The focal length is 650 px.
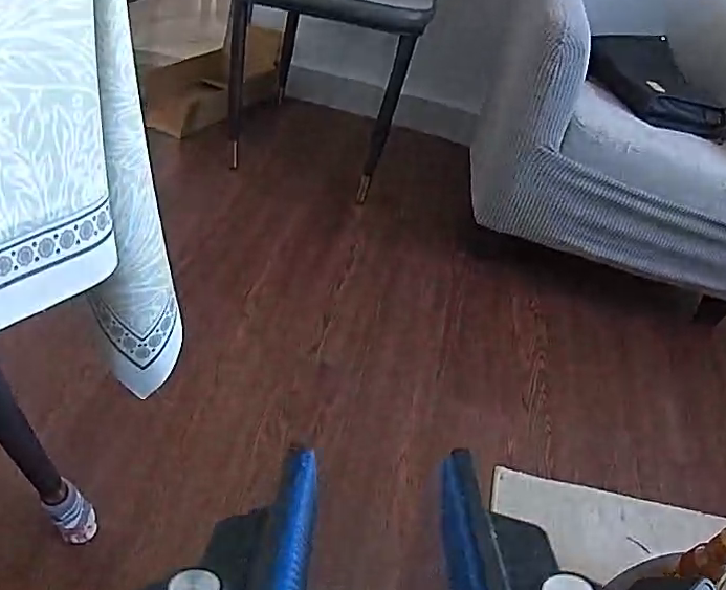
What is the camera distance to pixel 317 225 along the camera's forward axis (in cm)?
127.9

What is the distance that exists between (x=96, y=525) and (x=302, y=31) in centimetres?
137.6

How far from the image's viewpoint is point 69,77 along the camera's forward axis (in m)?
0.299

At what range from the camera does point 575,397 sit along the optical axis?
1.042 metres

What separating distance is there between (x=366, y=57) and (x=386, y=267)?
73.7 cm

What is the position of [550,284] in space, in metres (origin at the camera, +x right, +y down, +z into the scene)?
(0.388, -0.022, 1.296)

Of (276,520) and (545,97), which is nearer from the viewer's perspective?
(276,520)

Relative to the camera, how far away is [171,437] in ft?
2.685

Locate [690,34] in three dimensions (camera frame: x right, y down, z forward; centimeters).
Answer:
(77.9, -62.7, 130.5)

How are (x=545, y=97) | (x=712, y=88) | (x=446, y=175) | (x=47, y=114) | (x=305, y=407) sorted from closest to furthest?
(x=47, y=114) → (x=305, y=407) → (x=545, y=97) → (x=712, y=88) → (x=446, y=175)

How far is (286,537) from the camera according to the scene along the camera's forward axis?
3.71 inches

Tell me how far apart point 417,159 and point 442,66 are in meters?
0.268

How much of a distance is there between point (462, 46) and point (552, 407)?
3.284ft

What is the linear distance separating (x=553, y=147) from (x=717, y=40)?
0.635 m

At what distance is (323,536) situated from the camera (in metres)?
0.754

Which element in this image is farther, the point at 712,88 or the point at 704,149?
the point at 712,88

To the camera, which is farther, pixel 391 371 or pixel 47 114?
pixel 391 371

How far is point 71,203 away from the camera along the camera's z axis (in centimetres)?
33.2

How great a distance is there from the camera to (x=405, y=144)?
1.667 metres

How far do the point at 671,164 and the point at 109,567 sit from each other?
1078mm

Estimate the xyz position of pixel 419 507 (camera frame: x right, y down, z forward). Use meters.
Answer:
(0.074, 0.280, 0.816)

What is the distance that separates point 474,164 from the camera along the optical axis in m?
1.289

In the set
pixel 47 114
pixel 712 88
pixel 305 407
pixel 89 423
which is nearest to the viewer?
pixel 47 114
